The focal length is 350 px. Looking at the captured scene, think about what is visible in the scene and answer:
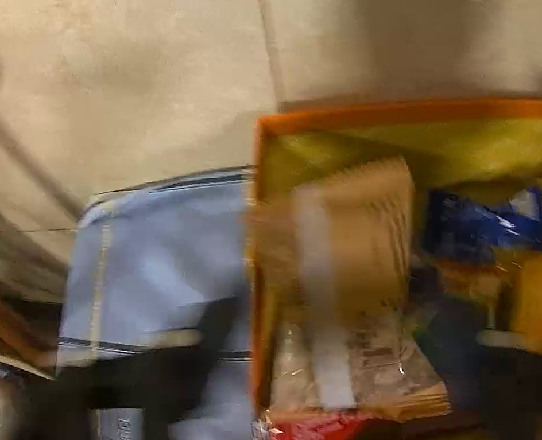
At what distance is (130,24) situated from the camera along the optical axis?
0.196 m

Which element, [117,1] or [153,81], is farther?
[153,81]

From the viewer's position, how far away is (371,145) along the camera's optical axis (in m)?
0.240

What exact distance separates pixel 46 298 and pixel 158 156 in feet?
2.046

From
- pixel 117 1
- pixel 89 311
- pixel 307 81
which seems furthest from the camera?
pixel 89 311

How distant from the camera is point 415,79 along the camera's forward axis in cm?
21.8

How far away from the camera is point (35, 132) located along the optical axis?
281 millimetres

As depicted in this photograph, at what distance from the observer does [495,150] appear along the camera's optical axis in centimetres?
23.0

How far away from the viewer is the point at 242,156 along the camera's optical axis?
1.012 ft

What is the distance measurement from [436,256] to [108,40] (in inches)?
11.10

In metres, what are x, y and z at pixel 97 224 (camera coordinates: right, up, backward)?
(-0.190, -0.008, -0.355)

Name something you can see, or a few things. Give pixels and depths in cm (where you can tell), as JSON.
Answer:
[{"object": "blue pack", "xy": [480, 220], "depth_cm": 22.3}, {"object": "blue-grey cloth", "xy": [152, 254], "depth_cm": 32.2}, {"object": "brown pack", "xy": [359, 231]}, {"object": "red wrapper", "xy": [308, 437]}]

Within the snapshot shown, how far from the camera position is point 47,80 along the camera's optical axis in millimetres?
231

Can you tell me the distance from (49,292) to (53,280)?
0.290 feet

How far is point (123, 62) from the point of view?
0.223 metres

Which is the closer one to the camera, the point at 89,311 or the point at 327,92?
the point at 327,92

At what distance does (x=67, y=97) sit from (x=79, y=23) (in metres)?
0.074

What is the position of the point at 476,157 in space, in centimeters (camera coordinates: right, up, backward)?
(15.8, 4.7, -23.8)
